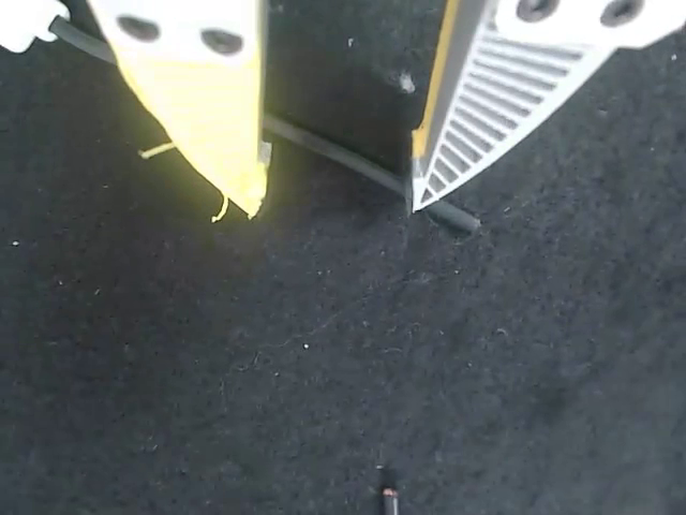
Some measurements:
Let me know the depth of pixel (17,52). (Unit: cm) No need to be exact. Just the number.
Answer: 14
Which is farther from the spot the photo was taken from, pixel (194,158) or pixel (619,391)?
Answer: pixel (619,391)
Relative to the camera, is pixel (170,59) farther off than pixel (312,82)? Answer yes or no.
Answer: No.
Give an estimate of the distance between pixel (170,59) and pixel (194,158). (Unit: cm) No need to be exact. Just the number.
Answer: 3
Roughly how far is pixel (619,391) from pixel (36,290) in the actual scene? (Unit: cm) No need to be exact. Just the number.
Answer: 16
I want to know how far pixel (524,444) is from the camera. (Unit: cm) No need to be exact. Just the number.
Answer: 13
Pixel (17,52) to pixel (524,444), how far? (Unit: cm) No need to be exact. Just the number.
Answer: 18
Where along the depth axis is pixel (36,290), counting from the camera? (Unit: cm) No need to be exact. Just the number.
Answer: 14
